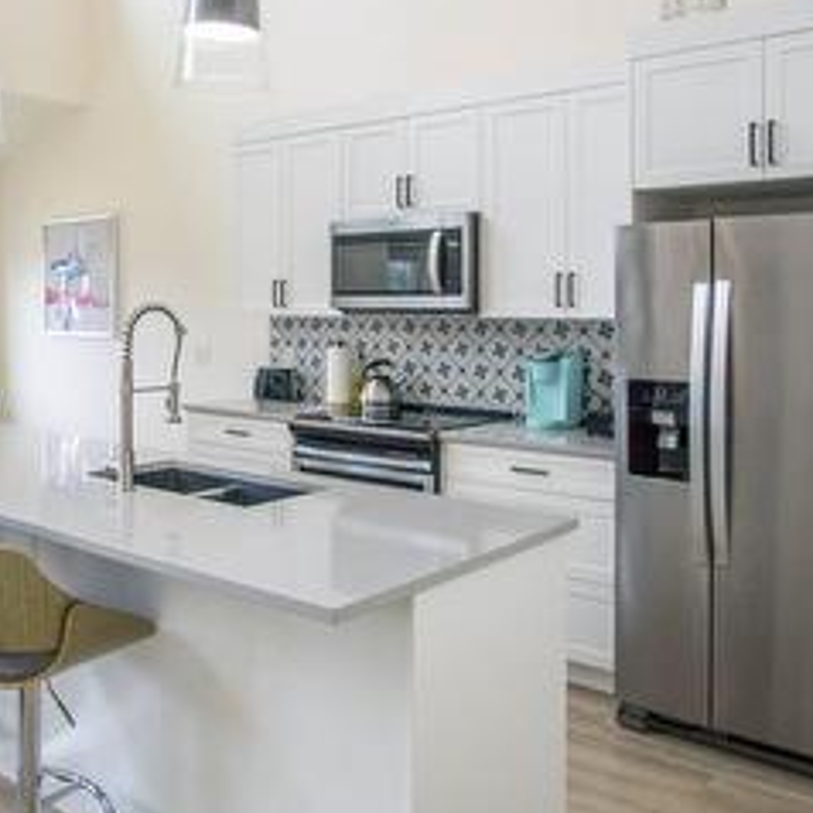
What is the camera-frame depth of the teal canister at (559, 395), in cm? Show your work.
Edge pixels: (555, 351), (555, 431)
Actual size across the line of sight ≈ 33.4 cm
Size in pixels = 431 − 351 = 80 px
Focal length ≈ 970 px
Distance = focal length × actual size / size in pixels = 970 × 33.4 / 80 = 405.0 cm
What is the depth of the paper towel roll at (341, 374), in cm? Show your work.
Edge pixels: (341, 342), (340, 415)
Actual size across the line of sight ≈ 36.3 cm
Size in pixels = √((341 − 340)² + (415 − 342)²) = 73 px
Distance = focal length × actual size / size in pixels = 970 × 36.3 / 73 = 482.3 cm
